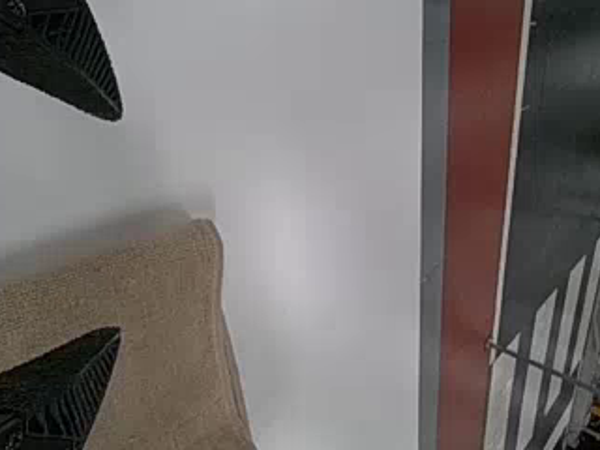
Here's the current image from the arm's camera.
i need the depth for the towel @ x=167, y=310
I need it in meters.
0.32
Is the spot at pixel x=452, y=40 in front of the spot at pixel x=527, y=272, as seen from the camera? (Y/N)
Y
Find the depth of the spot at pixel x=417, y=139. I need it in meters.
0.50
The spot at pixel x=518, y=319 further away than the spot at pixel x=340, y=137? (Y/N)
Y
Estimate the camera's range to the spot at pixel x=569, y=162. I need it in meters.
3.66
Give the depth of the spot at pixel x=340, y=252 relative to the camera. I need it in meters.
0.45
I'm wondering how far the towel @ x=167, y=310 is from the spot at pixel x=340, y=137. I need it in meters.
0.23
